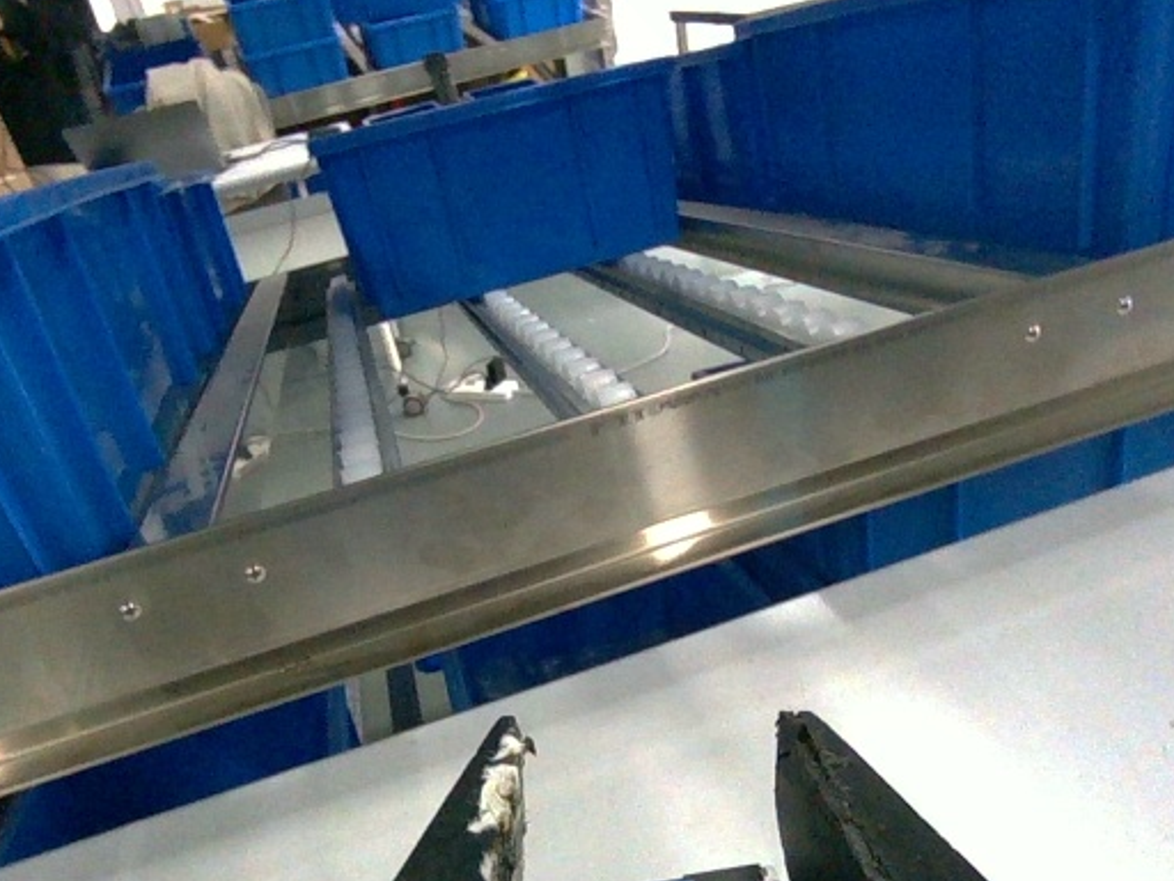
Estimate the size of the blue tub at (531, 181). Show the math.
Actual size ≈ 32.1 cm
Endpoints: (345, 231), (671, 145)
Apparent size = √((671 - 345)² + (231 - 145)²) = 337 px
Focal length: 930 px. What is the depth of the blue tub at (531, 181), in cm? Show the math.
Distance from the camera = focal length · actual size / apparent size = 930 · 32.1 / 337 = 88.6 cm
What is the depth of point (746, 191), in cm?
93.1
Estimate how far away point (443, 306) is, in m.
0.894
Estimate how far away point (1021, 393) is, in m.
0.491
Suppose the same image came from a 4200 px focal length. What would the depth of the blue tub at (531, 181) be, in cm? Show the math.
Distance from the camera = focal length · actual size / apparent size = 4200 · 32.1 / 337 = 400.1 cm
